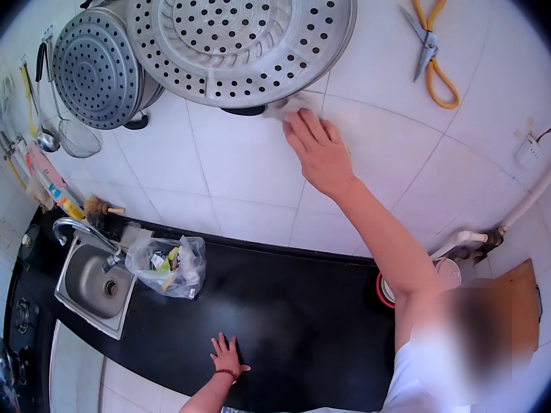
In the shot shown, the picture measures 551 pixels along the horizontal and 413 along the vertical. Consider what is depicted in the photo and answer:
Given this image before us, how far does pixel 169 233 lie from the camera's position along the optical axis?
0.80m

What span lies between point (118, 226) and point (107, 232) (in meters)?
0.06

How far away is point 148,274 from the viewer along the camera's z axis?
58.2cm

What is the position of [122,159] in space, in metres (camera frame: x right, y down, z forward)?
(-0.464, -0.149, 0.509)

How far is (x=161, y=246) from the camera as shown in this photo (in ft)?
2.33

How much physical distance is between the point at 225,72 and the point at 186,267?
24.10 inches

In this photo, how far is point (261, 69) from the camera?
190 mm

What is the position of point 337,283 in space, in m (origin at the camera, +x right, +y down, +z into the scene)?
(0.241, 0.293, 0.755)

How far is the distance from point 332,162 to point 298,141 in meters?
0.06

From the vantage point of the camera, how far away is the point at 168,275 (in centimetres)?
60.7

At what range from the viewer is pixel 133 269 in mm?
576

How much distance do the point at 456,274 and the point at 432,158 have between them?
418 millimetres

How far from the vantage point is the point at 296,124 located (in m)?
0.32

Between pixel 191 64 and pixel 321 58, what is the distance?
143 mm

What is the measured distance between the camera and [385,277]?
29.7 centimetres

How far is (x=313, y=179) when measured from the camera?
344 mm

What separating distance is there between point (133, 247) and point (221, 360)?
0.49 m

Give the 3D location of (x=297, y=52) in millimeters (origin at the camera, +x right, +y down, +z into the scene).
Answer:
(23, -154, 169)
